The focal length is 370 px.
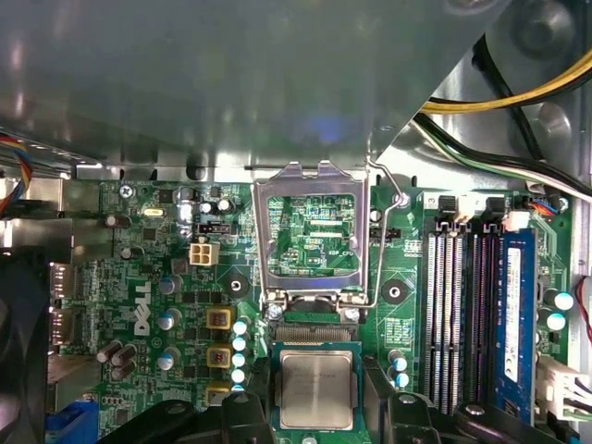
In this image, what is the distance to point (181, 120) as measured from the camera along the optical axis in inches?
4.17

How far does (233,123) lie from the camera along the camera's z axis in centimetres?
10.7

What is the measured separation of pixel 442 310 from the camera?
168mm

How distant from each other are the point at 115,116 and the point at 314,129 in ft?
0.189

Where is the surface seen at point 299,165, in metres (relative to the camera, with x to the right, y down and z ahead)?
(0.001, -0.024, 0.143)

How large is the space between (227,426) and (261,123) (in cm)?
8.2

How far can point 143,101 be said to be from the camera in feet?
0.297

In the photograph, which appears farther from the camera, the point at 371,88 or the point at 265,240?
the point at 265,240

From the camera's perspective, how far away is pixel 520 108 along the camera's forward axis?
17.5cm

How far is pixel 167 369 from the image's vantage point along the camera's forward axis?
178 millimetres

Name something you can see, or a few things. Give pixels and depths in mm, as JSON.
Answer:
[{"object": "cpu", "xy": [316, 389], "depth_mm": 150}, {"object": "large grey metal box", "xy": [232, 83], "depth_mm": 78}]

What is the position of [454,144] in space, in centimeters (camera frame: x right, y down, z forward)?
(7.0, -3.6, 16.1)

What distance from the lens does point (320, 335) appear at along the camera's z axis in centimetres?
16.1

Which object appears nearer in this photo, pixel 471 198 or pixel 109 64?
pixel 109 64

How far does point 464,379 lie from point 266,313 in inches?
3.82

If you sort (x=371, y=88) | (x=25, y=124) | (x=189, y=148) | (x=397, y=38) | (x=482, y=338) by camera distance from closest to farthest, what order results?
(x=397, y=38) < (x=371, y=88) < (x=25, y=124) < (x=189, y=148) < (x=482, y=338)

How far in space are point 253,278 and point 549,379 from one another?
0.134 metres

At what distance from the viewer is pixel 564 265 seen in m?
0.167
